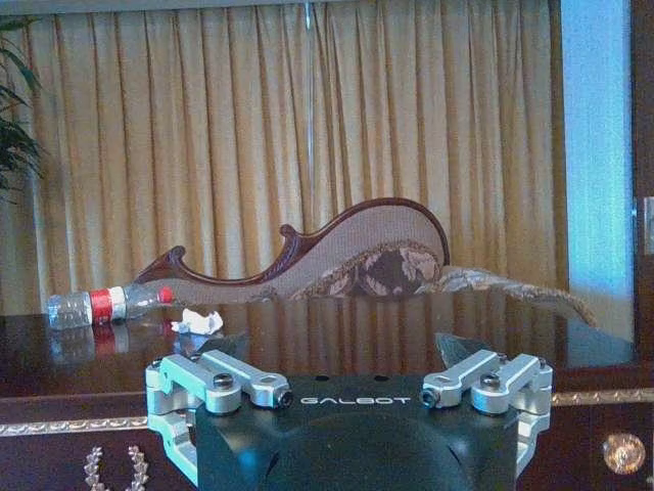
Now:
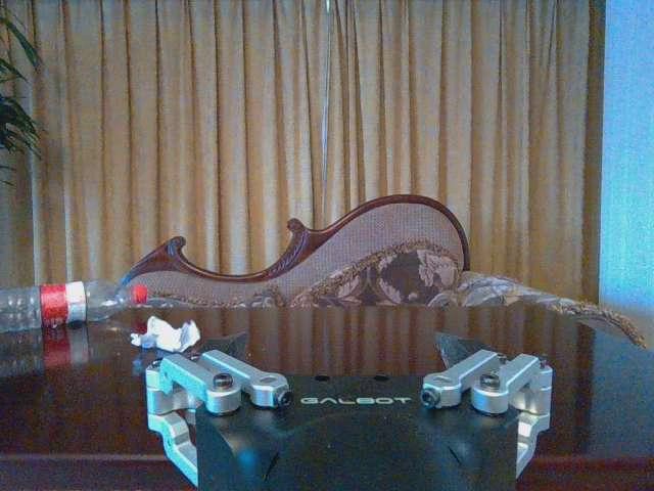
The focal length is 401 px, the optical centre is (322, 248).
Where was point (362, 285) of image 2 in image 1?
[351, 283]
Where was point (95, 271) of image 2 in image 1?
[97, 283]
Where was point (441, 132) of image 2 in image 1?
[420, 137]
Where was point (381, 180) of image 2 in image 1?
[366, 185]
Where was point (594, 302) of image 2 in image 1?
[567, 289]
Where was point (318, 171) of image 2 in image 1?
[306, 178]
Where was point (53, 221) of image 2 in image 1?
[55, 237]
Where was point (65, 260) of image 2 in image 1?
[69, 273]
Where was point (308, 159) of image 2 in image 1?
[296, 167]
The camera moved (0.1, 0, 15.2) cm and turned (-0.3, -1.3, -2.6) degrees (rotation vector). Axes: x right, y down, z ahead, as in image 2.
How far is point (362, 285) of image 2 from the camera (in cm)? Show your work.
Same point in image 1: (351, 283)
Lens distortion: small
Without the rotation = (351, 283) rotated by (0.3, 1.3, 2.6) degrees = (359, 282)
Disparity in x = 359 - 362 = -3 px, too small to triangulate
Depth ~ 160.6 cm
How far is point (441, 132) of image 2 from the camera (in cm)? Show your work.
Same point in image 1: (420, 137)
Lens distortion: small
Without the rotation = (420, 137) rotated by (0.3, 1.3, 2.6) degrees = (435, 139)
Disparity in y = 139 - 132 = 7 px, too small to triangulate
Depth ~ 240.2 cm
